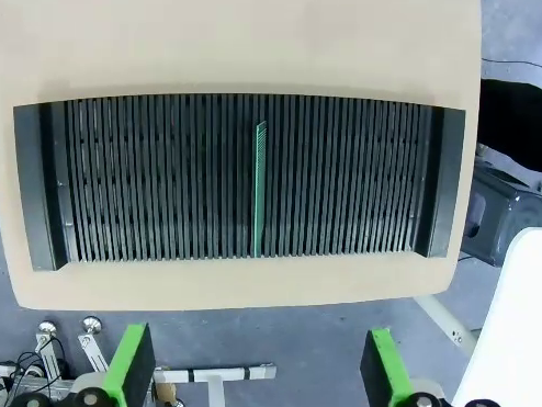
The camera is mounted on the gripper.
> how far away is the long ribbed black slotted rack @ (153, 177) from the camera in this shot
1. 0.4 m
2. 0.2 m
1
> Is point (443, 143) nearer to the point the photo was taken from than point (116, 313)?
1. Yes
2. No
1
> Need the closer of point (522, 203) and point (76, 372) to the camera.
1. point (522, 203)
2. point (76, 372)
1
